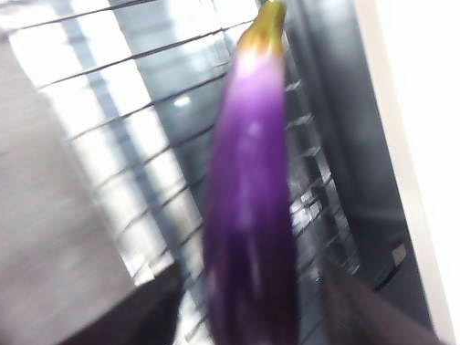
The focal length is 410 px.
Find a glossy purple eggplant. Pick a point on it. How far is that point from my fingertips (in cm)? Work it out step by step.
Where the fingertips would meet: at (253, 272), depth ≈ 12.3 cm
Glossy purple eggplant: at (249, 244), depth ≈ 18.3 cm
Forward = object depth - fingertip depth = 18.3 - 12.3 = 6.0 cm
Right of the fingertips ≈ -0.1 cm
Down from the fingertips ≈ 0.2 cm
Total distance = √(forward² + right² + down²) = √(6.0² + (-0.1)² + 0.2²) = 6.0 cm
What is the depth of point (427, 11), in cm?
13.6
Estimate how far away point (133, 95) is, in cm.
23.7
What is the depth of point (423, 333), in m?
0.08
